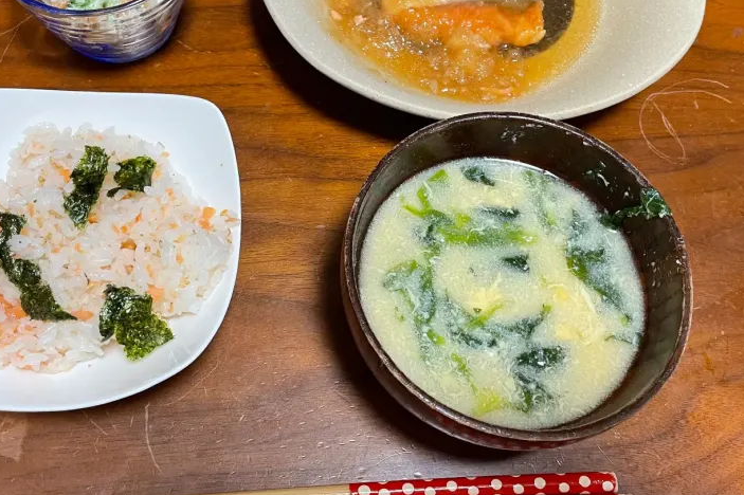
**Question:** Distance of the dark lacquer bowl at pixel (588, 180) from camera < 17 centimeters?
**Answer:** no

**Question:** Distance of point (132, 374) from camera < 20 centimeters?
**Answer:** no

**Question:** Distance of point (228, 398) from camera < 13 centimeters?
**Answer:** no

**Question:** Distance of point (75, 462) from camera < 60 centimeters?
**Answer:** yes

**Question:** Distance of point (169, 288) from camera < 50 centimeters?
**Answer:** yes

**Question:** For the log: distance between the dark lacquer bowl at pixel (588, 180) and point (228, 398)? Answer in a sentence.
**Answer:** Point (228, 398) lies at a distance from the dark lacquer bowl at pixel (588, 180) of about 140 millimeters.

